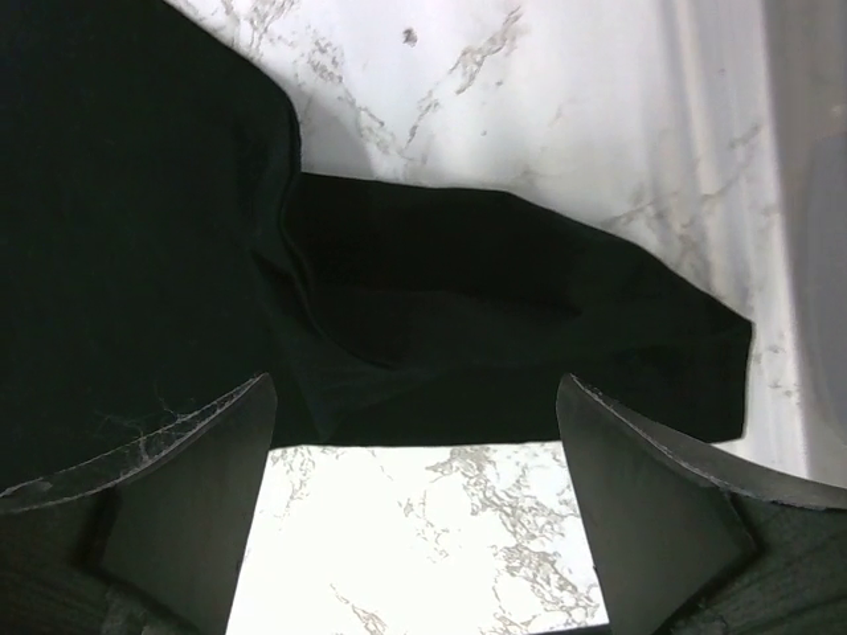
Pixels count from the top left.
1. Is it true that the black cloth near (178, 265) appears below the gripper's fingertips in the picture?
no
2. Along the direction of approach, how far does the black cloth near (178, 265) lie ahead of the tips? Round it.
10 cm
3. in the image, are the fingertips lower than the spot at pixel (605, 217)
yes
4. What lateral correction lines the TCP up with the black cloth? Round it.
left 11 cm
